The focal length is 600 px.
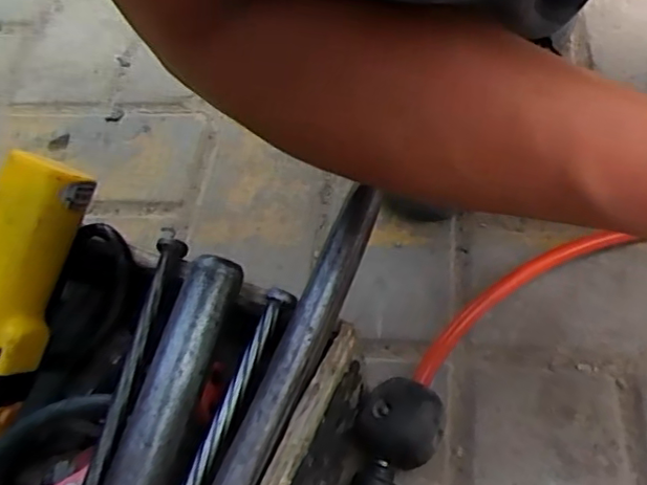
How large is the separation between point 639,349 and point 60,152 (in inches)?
17.78

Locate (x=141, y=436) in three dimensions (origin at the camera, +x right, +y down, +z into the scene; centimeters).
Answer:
(-7.3, 7.9, 26.1)

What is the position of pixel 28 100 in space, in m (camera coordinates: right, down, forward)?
(-0.245, -0.120, 0.539)

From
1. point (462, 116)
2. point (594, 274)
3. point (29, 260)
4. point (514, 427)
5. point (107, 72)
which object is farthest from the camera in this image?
point (107, 72)

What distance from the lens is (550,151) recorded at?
17.9 cm

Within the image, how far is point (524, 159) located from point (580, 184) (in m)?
0.019

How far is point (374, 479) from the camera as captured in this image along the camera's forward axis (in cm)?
31.6

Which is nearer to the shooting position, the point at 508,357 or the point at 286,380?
the point at 286,380

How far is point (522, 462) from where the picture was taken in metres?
0.333

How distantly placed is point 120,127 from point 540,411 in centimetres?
39.1

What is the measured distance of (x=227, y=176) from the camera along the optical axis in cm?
47.7

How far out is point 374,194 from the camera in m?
0.289

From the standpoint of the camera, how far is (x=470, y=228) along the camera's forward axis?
0.419m

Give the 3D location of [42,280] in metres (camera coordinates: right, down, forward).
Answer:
(-0.131, 0.018, 0.305)

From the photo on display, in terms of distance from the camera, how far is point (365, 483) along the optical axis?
1.035 feet

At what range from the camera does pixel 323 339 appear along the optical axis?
27.5 cm

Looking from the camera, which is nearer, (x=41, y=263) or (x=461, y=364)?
(x=41, y=263)

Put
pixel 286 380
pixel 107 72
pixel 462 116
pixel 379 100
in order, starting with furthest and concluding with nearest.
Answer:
pixel 107 72
pixel 286 380
pixel 379 100
pixel 462 116

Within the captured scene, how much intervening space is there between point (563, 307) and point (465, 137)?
0.755 feet

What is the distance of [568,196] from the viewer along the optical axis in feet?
0.592

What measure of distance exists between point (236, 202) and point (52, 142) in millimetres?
168

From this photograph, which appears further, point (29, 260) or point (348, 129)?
point (29, 260)

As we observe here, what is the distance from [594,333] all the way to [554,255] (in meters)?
0.057
